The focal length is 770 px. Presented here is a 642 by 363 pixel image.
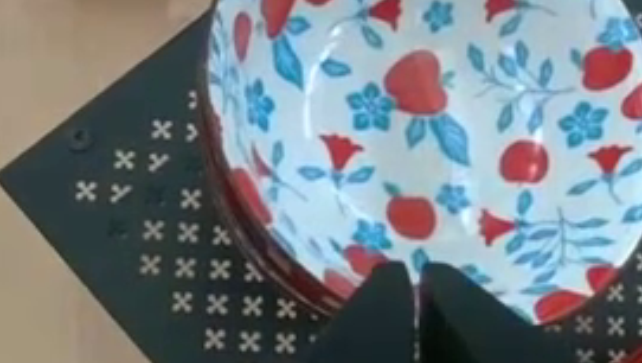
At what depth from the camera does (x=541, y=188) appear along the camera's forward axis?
228 millimetres

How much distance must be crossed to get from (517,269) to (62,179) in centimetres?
14.9

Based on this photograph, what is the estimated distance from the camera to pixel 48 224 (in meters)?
0.253

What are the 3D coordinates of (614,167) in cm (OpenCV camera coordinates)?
(8.1, -0.4, 21.1)

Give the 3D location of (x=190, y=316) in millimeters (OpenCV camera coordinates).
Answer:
(-43, 44, 253)

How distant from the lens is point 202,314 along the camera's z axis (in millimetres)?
254

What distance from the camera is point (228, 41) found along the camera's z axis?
0.202 meters

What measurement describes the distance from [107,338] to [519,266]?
0.827 ft

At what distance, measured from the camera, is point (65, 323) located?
396 millimetres

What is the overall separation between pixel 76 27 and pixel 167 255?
222 mm

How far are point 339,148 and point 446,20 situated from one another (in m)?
0.052

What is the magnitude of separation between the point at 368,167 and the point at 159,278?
0.079m

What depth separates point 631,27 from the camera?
0.690 feet

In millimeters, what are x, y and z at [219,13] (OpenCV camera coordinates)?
(-26, -43, 198)

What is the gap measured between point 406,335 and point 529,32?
170 millimetres

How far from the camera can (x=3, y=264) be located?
39.8 cm

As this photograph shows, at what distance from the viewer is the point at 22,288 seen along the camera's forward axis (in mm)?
397

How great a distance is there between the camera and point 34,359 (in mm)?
390
